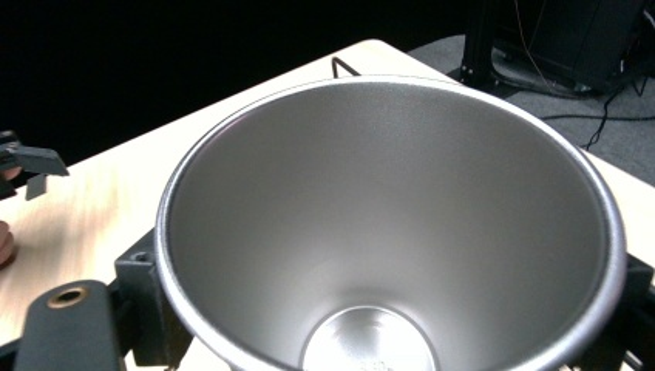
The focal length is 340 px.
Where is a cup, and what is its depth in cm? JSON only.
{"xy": [385, 231], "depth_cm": 10.8}
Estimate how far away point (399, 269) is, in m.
0.114
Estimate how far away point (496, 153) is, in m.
0.077
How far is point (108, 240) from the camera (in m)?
0.335
